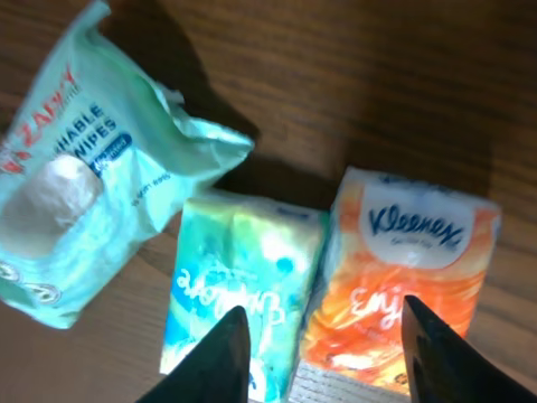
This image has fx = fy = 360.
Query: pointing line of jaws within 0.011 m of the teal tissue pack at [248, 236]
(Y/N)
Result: N
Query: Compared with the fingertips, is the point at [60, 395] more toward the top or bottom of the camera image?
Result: bottom
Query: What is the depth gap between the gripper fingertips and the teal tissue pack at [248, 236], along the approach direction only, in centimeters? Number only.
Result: 3.8
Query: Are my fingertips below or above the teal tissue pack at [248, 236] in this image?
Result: below
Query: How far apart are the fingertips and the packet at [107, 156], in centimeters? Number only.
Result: 8.8
